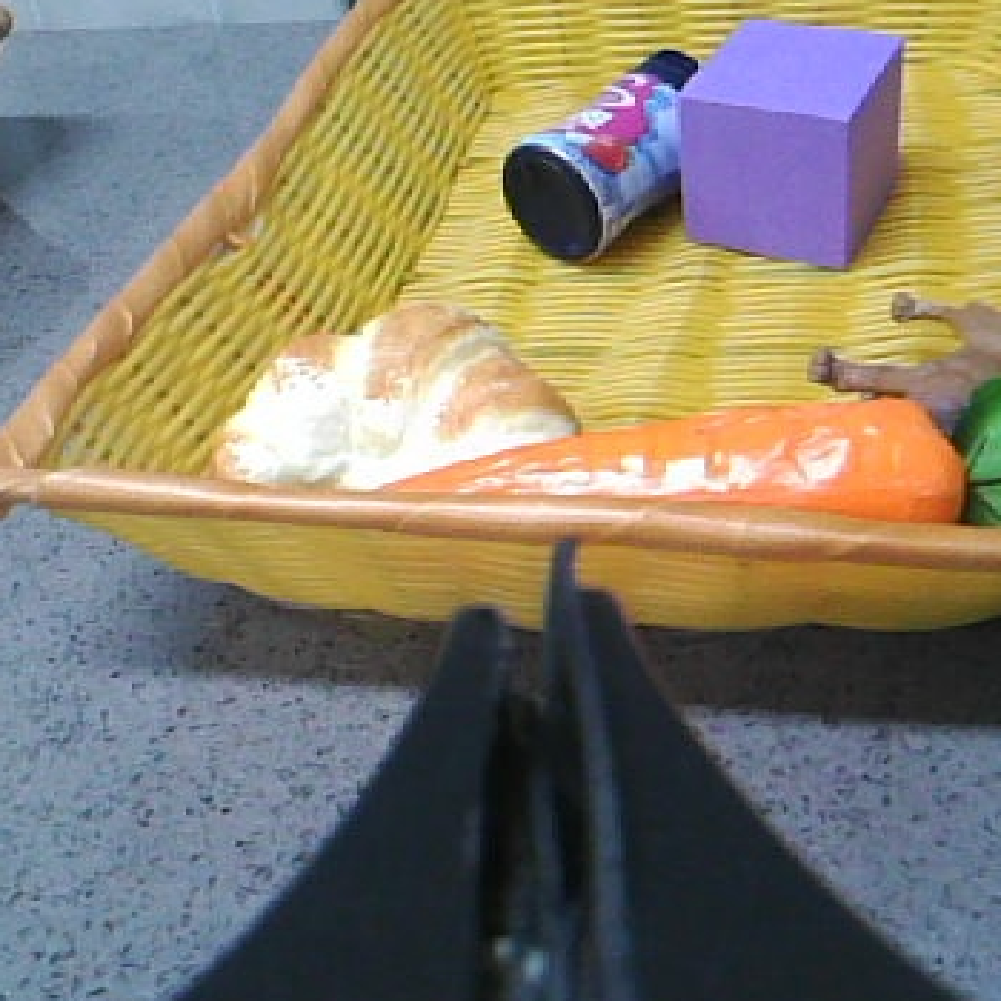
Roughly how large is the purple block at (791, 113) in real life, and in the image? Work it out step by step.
Physical span ≈ 7.9 cm
Edges: (777, 255), (801, 27)
Apparent span = √((801 − 777)² + (255 − 27)²) = 229 px
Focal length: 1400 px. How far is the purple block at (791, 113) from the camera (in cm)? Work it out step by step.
Distance = focal length × physical span / apparent span = 1400 × 7.9 / 229 = 48.3 cm
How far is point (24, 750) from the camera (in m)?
0.342
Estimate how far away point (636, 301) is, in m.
0.477
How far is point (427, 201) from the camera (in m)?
0.542
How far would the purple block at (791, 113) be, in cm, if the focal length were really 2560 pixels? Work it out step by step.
Distance = focal length × physical span / apparent span = 2560 × 7.9 / 229 = 88.3 cm
